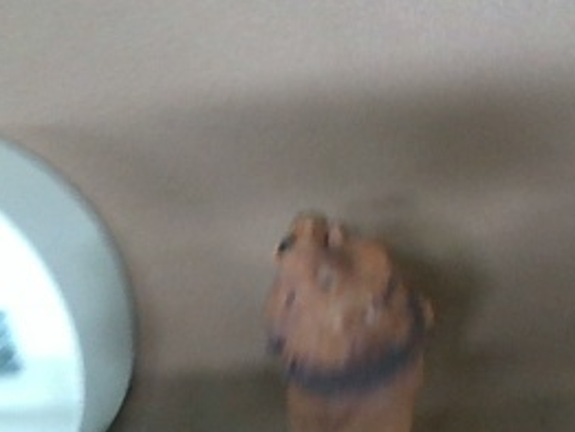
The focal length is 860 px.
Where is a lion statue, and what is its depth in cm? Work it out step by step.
Pixel: (349, 400)
Opposite edges: (287, 404), (424, 379)
Size in pixels = sqrt((424 - 287)**2 + (404 - 379)**2) = 139 px
Actual size ~ 3.0 cm
Distance from the camera = focal length * actual size / size in pixels = 860 * 3.0 / 139 = 18.6 cm
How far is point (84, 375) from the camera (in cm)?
21.9
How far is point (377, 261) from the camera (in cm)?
17.5
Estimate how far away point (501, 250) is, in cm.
23.1
